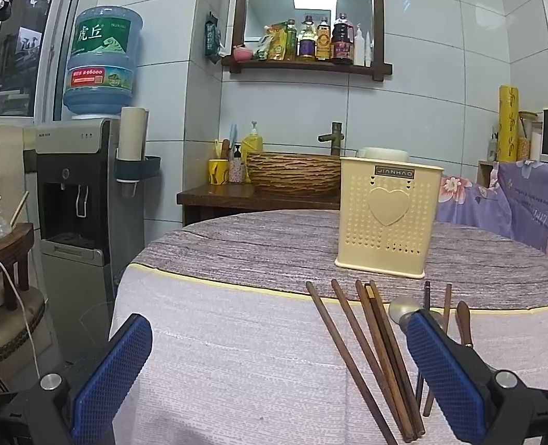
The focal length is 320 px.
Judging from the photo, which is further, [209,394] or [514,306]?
[514,306]

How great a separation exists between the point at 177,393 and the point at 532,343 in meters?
0.33

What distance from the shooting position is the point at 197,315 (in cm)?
30.1

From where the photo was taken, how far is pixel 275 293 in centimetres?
35.9

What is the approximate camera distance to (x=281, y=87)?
1.38m

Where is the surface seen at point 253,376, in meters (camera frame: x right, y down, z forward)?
(-0.015, 0.116, 0.219)

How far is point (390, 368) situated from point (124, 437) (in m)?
0.20

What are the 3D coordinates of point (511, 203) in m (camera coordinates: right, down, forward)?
(0.942, -0.076, 1.002)

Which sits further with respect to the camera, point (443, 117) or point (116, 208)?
point (443, 117)

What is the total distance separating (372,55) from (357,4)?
298 millimetres

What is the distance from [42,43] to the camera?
799mm

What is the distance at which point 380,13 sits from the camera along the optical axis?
120.4cm

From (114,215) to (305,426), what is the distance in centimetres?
95.2

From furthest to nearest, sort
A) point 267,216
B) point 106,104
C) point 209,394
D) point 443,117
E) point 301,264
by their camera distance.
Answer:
point 443,117 > point 106,104 > point 267,216 > point 301,264 > point 209,394

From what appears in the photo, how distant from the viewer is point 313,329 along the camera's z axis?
28.7cm

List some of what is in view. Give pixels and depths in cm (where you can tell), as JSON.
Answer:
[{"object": "water dispenser", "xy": [81, 197]}, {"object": "cream perforated utensil holder", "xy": [387, 222], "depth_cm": 40.9}]

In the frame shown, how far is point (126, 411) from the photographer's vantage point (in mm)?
167

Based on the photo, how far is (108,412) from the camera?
6.8 centimetres
